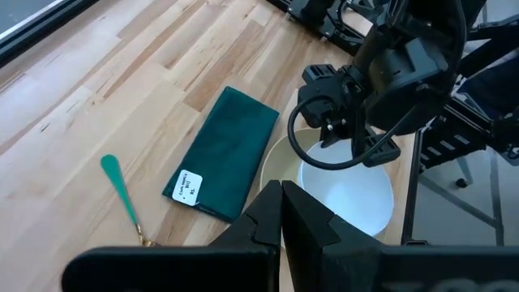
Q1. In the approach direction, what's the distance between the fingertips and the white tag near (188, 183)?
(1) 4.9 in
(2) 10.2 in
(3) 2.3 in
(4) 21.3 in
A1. 2

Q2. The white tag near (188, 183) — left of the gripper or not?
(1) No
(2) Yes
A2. 2

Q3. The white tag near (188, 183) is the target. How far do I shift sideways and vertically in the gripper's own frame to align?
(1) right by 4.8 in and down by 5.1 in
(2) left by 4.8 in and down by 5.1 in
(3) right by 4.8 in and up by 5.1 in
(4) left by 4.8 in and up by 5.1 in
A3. 2

